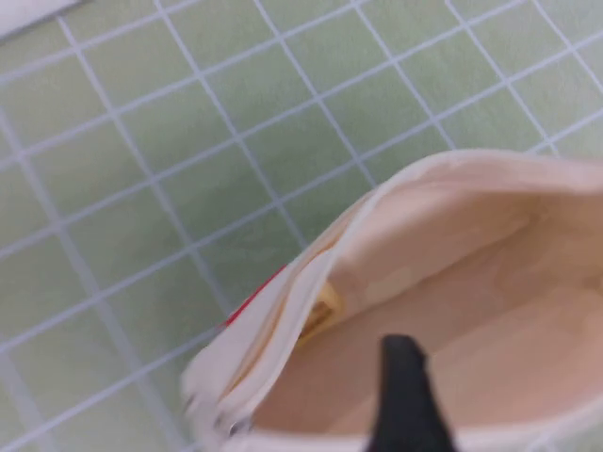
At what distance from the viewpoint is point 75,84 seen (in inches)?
11.35

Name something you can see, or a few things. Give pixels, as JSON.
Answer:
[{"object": "eraser", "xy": [322, 309]}]

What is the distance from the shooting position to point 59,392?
0.247m

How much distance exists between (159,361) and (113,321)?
2.8 centimetres

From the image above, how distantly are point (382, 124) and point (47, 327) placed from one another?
197 millimetres

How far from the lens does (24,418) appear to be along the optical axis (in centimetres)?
24.2

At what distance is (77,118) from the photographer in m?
0.284

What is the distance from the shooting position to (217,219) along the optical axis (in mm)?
283

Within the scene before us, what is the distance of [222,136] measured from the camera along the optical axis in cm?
29.7

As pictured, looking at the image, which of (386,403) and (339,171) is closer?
(386,403)

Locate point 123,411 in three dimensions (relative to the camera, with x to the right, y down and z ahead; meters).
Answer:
(-0.075, 0.074, 0.247)

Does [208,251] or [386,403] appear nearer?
[386,403]

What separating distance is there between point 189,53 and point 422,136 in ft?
0.437

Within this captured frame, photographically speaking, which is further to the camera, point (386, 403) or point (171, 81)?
point (171, 81)

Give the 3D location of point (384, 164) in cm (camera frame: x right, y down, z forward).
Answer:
(4.7, -4.0, 30.8)

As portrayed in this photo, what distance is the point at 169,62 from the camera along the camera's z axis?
301mm

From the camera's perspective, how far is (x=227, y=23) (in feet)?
1.034

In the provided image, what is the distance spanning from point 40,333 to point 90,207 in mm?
61
